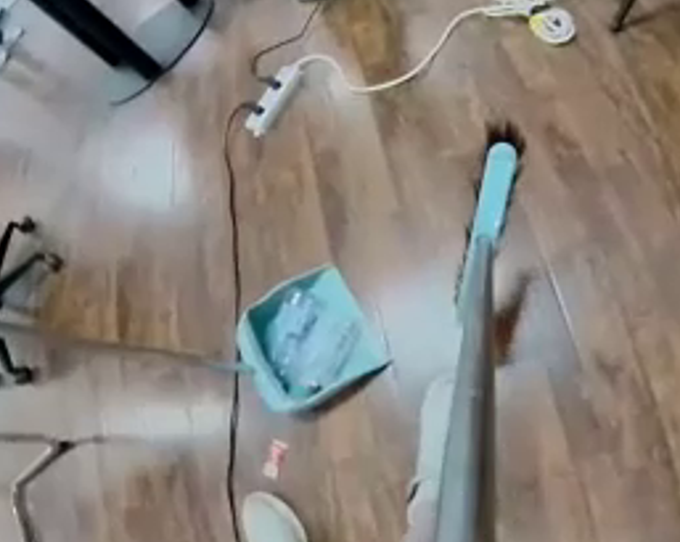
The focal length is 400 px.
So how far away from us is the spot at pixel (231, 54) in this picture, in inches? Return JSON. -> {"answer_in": 52.1}
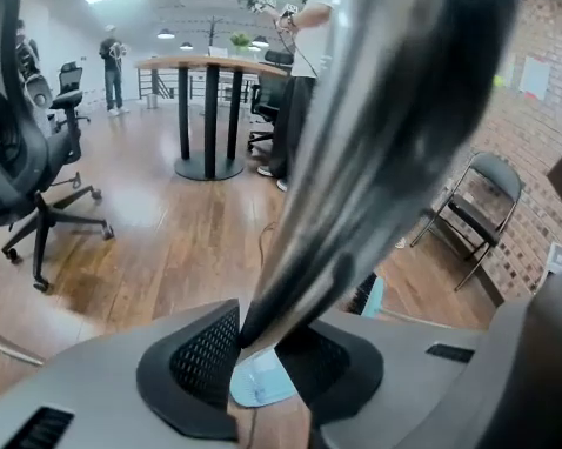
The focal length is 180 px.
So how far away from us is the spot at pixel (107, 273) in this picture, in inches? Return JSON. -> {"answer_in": 20.8}
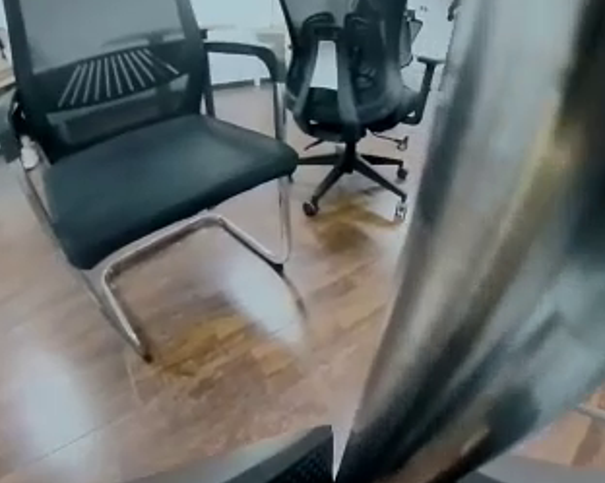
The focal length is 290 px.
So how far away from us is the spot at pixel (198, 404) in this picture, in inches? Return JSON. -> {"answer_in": 25.0}
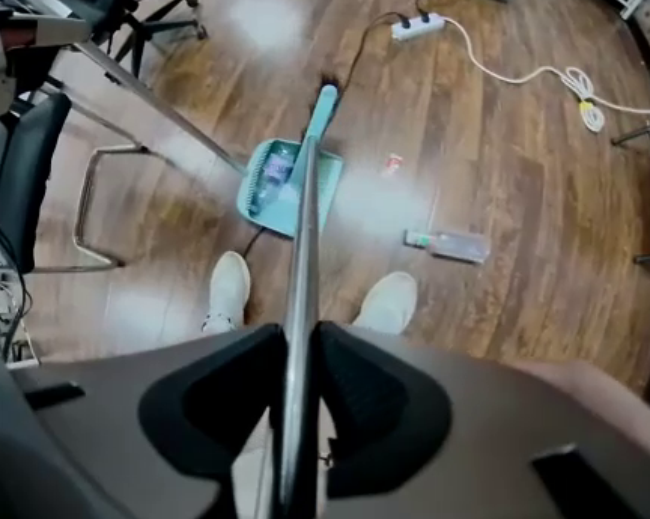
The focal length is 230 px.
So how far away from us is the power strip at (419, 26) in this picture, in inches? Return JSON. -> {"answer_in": 19.5}
